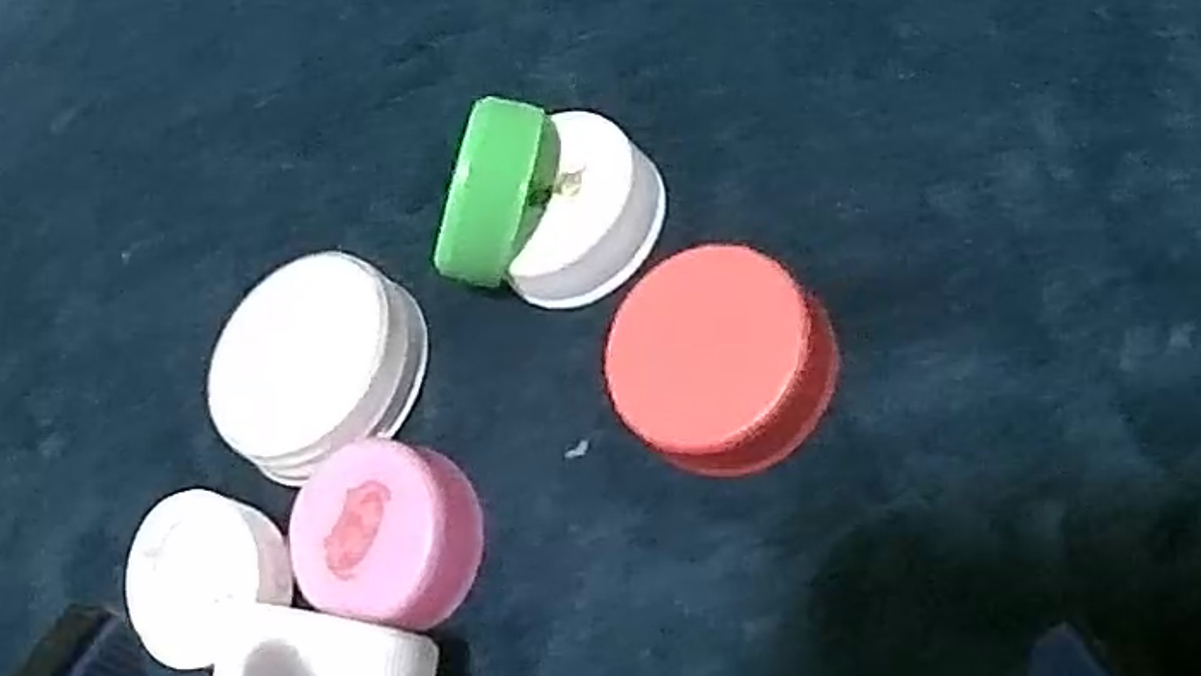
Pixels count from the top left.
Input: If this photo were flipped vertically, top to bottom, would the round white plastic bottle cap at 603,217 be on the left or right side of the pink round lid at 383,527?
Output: right
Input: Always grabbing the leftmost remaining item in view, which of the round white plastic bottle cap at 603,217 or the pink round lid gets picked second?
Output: the round white plastic bottle cap
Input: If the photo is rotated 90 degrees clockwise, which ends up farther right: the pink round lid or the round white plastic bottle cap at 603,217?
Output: the round white plastic bottle cap
